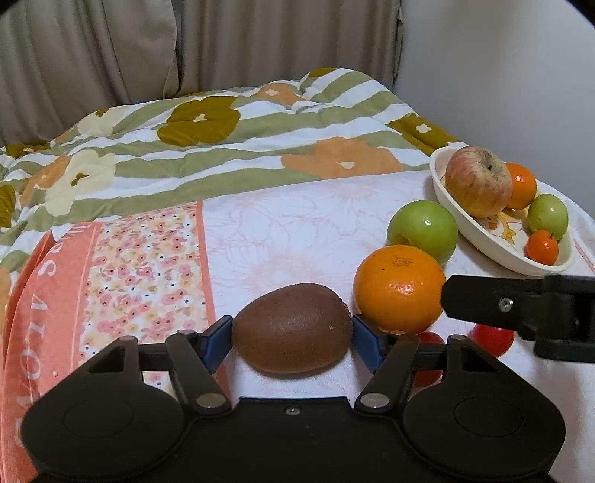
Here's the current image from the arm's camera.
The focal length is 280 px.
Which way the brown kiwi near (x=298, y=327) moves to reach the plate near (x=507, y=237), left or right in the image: right.
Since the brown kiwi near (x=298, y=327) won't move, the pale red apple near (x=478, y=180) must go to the left in the image to meet it.
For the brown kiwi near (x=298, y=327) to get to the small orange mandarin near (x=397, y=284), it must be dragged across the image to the right.
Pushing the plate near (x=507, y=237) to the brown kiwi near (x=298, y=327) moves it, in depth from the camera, closer
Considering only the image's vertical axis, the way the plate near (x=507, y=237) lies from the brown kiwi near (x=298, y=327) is up.
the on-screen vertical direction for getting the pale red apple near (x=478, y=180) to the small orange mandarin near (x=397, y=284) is down
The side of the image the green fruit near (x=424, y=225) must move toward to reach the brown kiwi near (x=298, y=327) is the left.
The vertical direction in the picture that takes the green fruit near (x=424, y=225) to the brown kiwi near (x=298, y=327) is down.
